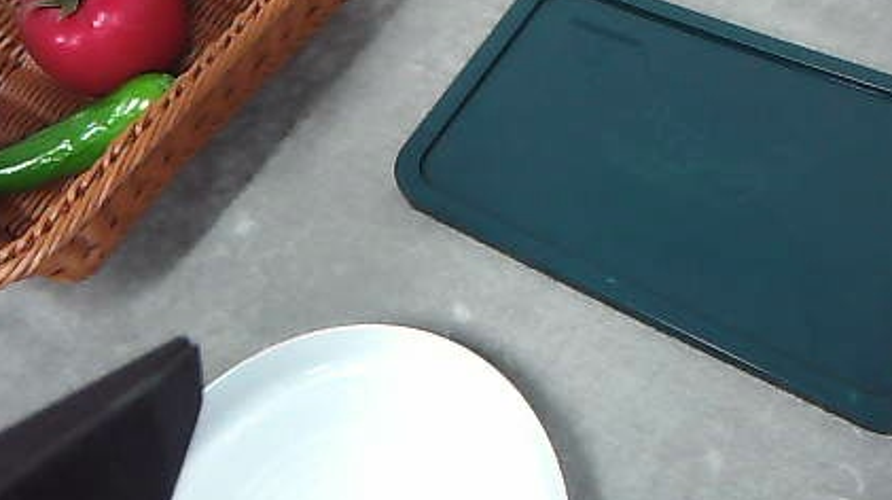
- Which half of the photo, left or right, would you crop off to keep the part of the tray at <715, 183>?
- Left.
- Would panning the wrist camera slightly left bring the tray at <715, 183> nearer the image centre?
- No.
